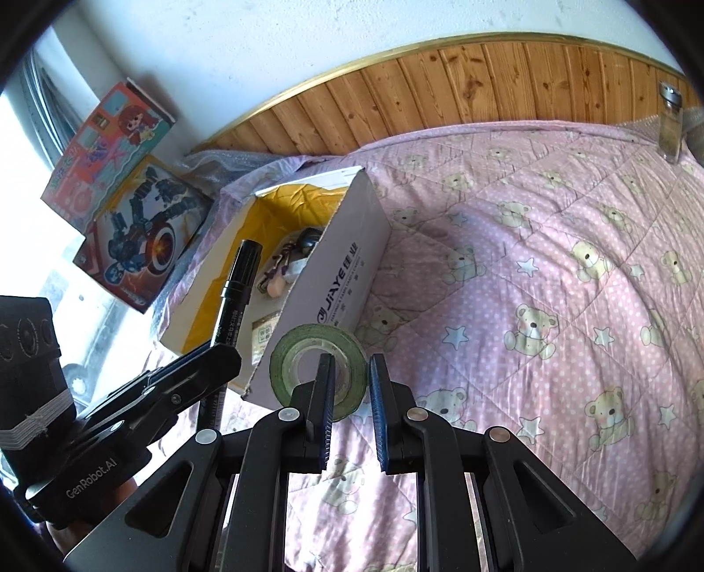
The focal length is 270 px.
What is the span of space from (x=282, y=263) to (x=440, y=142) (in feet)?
1.400

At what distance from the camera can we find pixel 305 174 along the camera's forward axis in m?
0.685

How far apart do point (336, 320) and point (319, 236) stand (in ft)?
0.646

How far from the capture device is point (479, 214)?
1.139 ft

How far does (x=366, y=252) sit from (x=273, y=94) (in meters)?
0.565

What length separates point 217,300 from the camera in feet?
1.318

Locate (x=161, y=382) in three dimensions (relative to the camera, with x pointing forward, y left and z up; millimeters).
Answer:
(98, 87, -42)

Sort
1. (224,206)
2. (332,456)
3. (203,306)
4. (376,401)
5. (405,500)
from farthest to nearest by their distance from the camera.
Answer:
(224,206) → (203,306) → (332,456) → (405,500) → (376,401)

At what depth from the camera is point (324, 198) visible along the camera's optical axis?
405mm

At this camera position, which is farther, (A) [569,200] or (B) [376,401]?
(A) [569,200]

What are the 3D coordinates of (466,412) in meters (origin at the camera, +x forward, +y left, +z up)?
(0.224, -0.113, -0.116)

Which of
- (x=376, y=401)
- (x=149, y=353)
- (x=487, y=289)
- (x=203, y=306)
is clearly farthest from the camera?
(x=149, y=353)

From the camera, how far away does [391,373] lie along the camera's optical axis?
0.278 meters

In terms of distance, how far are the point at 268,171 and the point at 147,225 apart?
1.400 feet

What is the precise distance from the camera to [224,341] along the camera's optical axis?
0.126 meters

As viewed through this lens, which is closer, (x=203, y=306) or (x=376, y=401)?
(x=376, y=401)

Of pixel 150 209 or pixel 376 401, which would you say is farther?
pixel 150 209

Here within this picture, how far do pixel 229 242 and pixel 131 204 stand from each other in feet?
1.853

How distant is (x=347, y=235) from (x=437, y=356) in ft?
0.543

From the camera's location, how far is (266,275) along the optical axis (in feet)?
1.414

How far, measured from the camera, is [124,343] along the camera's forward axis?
0.667 meters

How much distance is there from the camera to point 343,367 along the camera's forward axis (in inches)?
4.94

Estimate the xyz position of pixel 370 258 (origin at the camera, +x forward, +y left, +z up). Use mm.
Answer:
(355, -29, 43)
